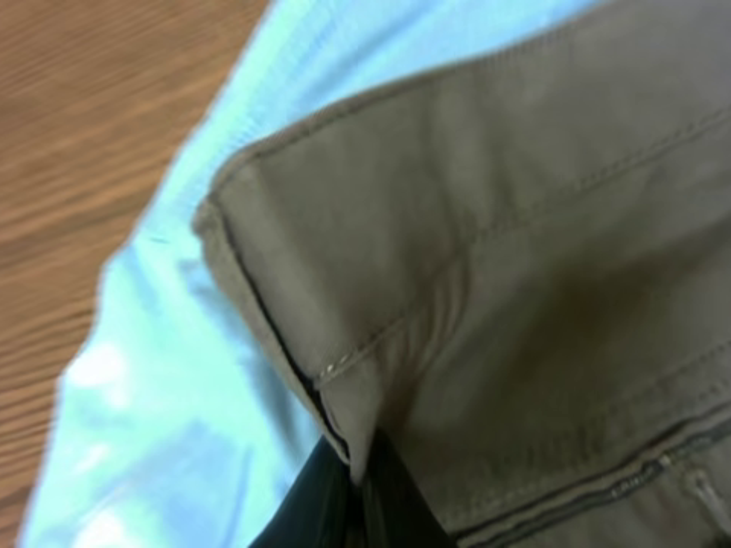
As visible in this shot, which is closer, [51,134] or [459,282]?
[459,282]

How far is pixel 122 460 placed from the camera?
0.157m

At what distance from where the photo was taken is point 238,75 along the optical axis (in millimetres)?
159

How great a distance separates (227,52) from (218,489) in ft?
0.454

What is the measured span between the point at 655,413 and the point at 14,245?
8.41 inches

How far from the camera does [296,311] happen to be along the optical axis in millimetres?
138

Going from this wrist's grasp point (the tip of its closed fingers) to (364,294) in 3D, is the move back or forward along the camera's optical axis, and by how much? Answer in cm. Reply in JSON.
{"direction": "forward", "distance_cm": 4.1}

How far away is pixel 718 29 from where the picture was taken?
131 mm

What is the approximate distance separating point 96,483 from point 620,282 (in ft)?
0.562

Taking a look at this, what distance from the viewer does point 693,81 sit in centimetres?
13.1

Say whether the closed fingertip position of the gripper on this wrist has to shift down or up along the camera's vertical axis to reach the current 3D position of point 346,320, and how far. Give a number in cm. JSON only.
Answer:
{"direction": "up", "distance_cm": 2.2}

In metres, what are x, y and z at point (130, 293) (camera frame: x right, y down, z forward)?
(-0.076, 0.006, 0.158)

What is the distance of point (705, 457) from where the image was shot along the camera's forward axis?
0.122 meters

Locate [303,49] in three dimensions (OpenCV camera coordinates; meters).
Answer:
(-0.019, -0.070, 0.153)

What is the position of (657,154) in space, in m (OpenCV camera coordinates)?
(0.077, -0.032, 0.131)

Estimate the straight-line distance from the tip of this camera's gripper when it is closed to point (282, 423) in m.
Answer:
0.051

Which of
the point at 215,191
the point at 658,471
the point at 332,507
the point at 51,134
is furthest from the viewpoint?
the point at 51,134

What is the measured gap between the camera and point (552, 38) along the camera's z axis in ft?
0.455

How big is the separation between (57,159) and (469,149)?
0.475 feet

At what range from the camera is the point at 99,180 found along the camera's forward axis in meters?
0.170

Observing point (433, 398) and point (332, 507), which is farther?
point (433, 398)

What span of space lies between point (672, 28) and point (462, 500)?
0.451 ft

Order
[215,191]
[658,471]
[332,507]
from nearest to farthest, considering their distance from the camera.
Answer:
1. [332,507]
2. [658,471]
3. [215,191]

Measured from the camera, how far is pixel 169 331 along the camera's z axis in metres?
0.153

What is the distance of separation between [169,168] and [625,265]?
142 mm

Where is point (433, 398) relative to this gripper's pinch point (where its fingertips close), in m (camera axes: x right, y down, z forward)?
(0.021, -0.001, 0.038)
